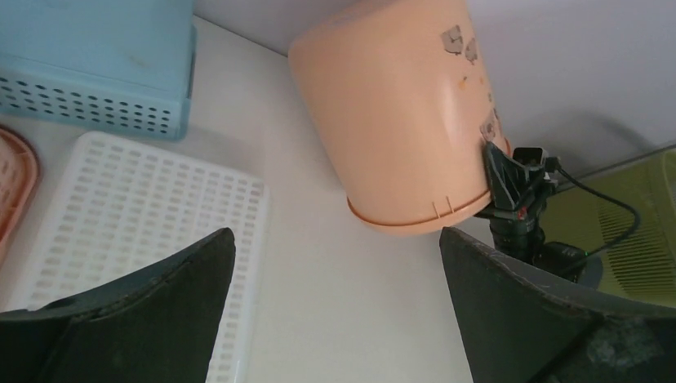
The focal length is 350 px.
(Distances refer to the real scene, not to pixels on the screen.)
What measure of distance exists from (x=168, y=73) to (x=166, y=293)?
0.399 meters

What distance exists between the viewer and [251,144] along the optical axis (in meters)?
0.535

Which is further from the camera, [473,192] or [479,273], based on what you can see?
[473,192]

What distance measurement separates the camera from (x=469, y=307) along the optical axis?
11.5 centimetres

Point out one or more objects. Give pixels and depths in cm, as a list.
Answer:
- blue basket (91,60): 38.0 cm

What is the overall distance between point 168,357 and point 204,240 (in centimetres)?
4.2

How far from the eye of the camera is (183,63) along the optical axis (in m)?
0.430

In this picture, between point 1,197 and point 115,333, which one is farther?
point 1,197

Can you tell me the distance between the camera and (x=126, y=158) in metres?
0.351

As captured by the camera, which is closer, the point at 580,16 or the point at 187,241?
the point at 187,241

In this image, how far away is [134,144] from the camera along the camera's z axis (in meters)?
0.360

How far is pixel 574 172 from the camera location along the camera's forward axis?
34.82 inches

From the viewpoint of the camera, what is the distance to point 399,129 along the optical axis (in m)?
0.361

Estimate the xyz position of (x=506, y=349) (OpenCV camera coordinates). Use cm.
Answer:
(4.4, 4.1, 9.0)

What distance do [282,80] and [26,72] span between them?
33.8 centimetres

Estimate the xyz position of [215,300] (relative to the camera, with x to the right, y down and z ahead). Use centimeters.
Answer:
(-4.4, 3.9, 12.4)

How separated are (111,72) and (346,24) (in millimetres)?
265

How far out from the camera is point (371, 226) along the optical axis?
1.472 ft
